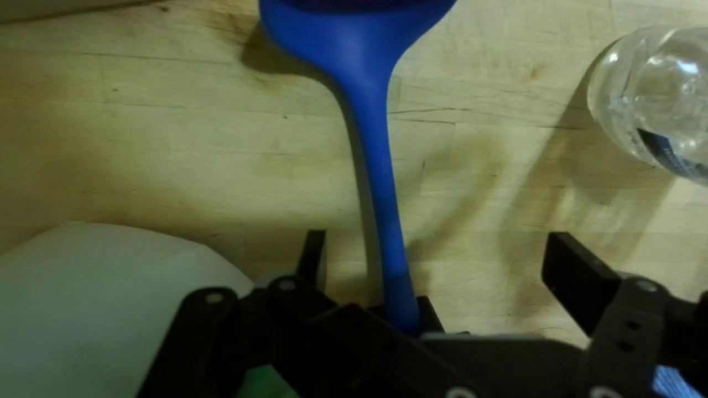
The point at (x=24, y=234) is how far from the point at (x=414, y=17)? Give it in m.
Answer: 0.235
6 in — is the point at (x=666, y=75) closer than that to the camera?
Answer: no
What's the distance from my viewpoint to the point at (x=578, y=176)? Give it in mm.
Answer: 254
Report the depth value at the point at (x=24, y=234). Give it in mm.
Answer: 223
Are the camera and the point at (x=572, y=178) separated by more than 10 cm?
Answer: yes
